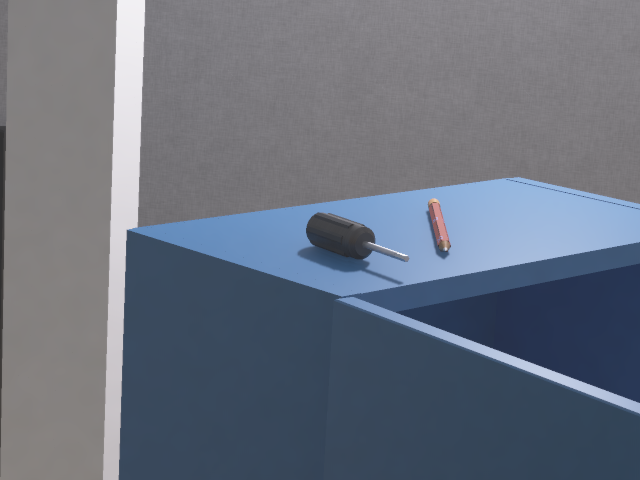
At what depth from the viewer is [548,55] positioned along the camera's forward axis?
389.5 centimetres

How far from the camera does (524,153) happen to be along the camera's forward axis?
394.3 cm

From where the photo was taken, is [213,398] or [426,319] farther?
[426,319]

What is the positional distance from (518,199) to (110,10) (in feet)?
5.517

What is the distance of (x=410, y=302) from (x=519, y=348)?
1.250ft

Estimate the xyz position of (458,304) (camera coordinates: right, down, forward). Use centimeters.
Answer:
(10.9, 5.1, 140.6)

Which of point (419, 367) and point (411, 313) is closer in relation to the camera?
point (419, 367)

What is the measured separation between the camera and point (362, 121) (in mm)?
3936

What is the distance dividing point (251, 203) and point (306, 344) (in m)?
2.941

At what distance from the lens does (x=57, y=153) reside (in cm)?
308.1

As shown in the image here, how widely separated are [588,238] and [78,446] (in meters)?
2.031

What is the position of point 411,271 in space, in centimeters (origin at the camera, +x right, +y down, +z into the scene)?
(5.6, 1.9, 109.3)

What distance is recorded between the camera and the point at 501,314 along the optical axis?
4.712 ft

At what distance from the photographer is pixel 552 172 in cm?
395.1

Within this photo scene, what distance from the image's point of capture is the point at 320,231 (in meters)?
1.126

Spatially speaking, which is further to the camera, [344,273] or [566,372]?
[566,372]

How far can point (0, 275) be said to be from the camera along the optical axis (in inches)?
156.15

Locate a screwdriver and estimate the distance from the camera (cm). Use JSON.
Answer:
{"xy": [345, 237], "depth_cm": 110.8}
